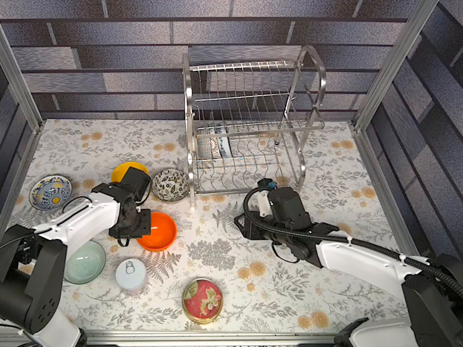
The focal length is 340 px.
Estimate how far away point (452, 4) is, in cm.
85.1
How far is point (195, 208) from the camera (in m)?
1.01
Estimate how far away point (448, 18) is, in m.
0.87
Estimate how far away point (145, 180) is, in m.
0.78
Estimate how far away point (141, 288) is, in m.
0.82
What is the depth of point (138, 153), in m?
1.14
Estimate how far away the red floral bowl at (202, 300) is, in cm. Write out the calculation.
Edges: (181, 300), (224, 300)
True size ≈ 10.3 cm
Size in the image = 224 − 181 = 43 px
Depth = focal length × true size / size in the image = 340 × 10.3 / 43 = 81.4 cm
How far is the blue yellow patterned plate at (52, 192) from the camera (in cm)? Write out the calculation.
Edges: (36, 207), (67, 176)
True size ≈ 12.6 cm
Size in the image = √((67 − 36)² + (207 − 176)²) = 44 px
Depth = focal length × true size / size in the image = 340 × 12.6 / 44 = 97.4 cm
